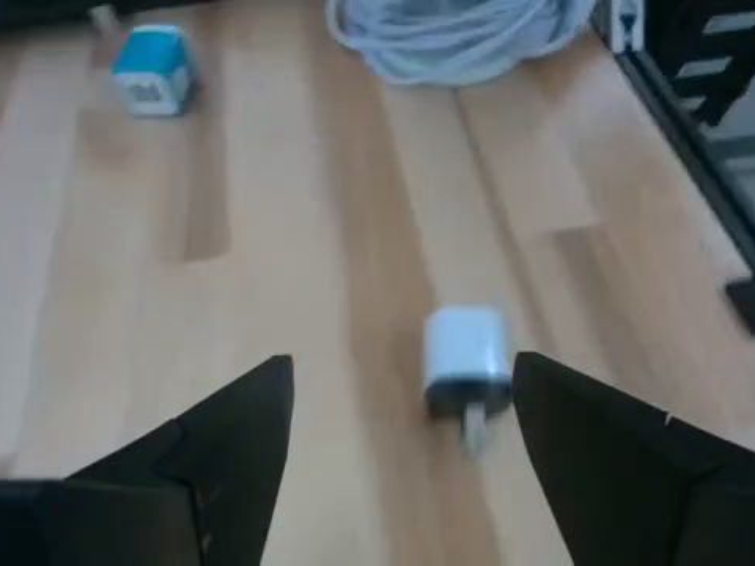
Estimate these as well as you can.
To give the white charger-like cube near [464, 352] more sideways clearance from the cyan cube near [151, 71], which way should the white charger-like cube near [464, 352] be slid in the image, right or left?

Right.

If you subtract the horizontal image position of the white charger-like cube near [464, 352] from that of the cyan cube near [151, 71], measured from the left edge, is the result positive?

No.

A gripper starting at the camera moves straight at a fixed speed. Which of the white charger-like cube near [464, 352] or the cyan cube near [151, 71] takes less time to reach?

The white charger-like cube.

